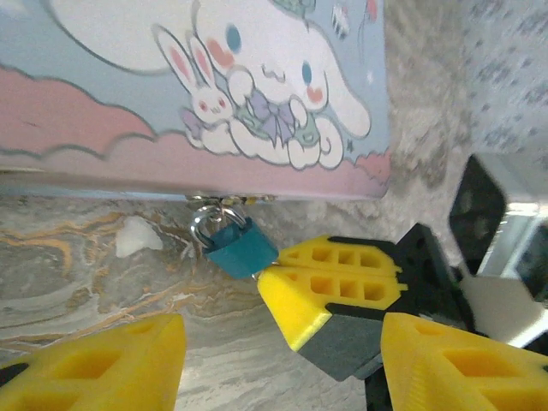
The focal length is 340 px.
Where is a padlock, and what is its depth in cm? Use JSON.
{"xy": [241, 248], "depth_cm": 14.0}
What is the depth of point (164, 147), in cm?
8.4
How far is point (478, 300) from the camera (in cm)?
15.4
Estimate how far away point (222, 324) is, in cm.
18.3
